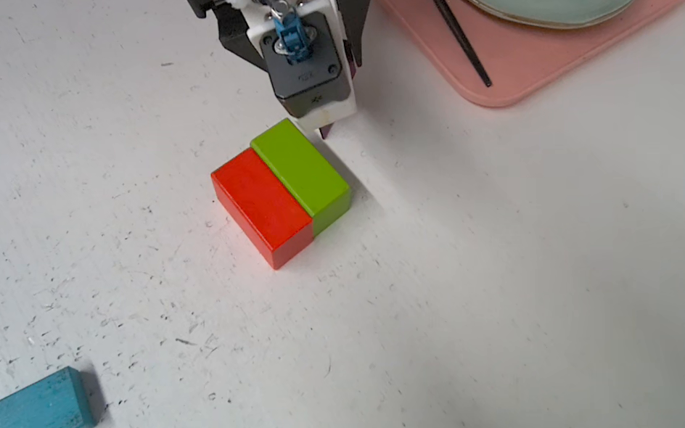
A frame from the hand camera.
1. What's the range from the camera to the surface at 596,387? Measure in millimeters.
275 millimeters.
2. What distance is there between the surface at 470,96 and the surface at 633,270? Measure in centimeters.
15.3 centimeters.
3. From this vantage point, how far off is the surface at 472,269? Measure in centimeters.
30.0 centimeters.
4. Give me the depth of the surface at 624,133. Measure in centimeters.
35.4 centimeters.
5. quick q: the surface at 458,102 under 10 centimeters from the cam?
No.
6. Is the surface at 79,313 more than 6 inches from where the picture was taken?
Yes.
